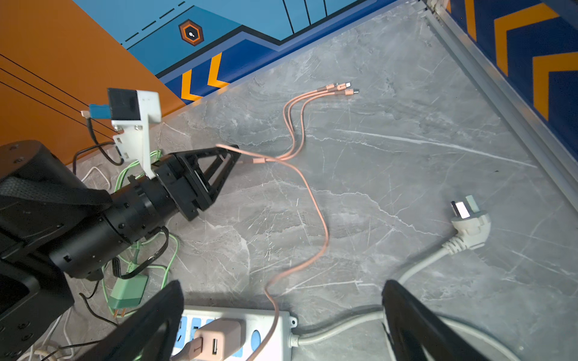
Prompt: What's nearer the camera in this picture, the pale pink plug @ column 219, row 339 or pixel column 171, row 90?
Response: The pale pink plug @ column 219, row 339, by the look of it.

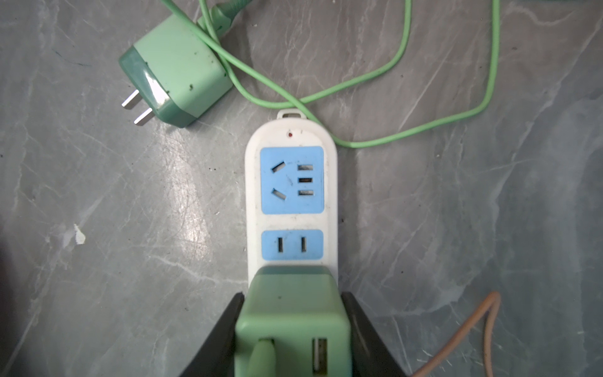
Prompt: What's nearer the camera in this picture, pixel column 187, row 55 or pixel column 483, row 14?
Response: Pixel column 187, row 55, by the look of it.

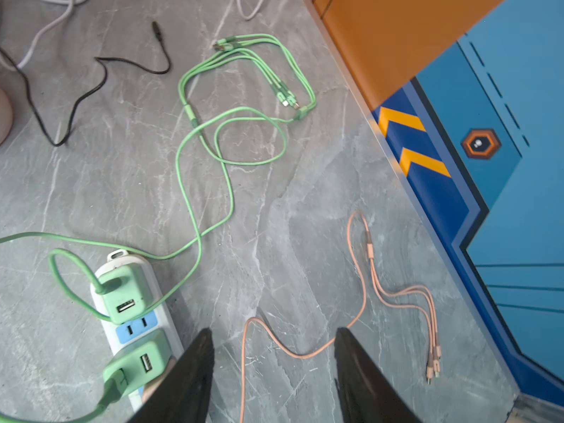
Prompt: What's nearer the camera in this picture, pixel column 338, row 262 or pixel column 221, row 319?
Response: Pixel column 221, row 319, by the look of it.

